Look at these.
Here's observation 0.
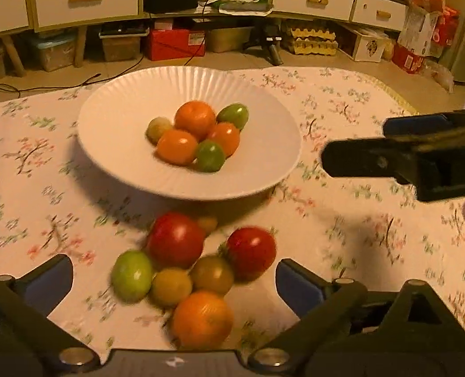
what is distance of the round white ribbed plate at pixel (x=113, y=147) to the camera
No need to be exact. Close to 0.27 metres.
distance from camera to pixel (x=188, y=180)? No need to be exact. 0.27 metres from the camera.
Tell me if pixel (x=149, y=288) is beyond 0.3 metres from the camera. no
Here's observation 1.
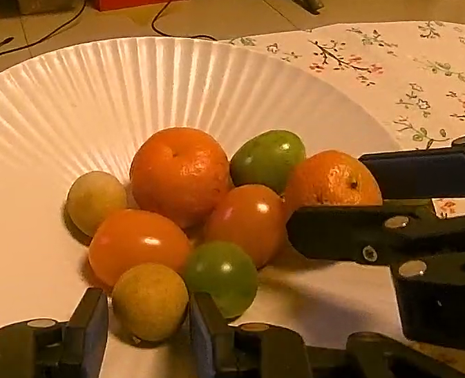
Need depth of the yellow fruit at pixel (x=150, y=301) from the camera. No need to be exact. The depth is 0.16 metres.
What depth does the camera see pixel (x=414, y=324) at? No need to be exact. Depth: 0.12 metres.
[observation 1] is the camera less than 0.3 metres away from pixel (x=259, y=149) yes
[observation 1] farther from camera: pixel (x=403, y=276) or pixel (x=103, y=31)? Pixel (x=103, y=31) is further.
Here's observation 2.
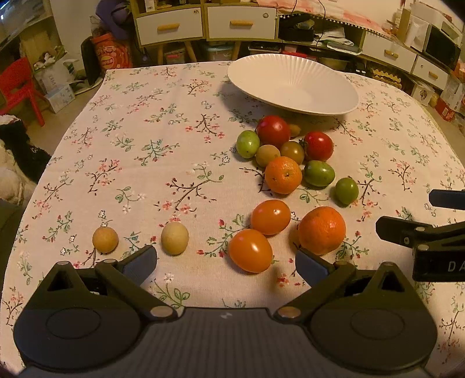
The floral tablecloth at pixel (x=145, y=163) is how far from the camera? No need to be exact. Somewhere near 0.24 metres.
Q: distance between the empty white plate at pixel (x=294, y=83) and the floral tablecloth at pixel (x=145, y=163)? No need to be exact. Somewhere around 0.28 metres.
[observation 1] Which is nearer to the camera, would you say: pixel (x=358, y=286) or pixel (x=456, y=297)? That's pixel (x=456, y=297).
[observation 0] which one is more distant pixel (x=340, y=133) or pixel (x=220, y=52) Pixel (x=220, y=52) is further away.
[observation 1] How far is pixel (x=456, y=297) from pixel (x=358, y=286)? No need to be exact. It comes to 0.08 metres.
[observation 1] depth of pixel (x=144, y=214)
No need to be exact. About 0.18 metres from the camera.
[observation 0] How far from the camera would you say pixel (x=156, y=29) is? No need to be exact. I'd say 1.10 metres.
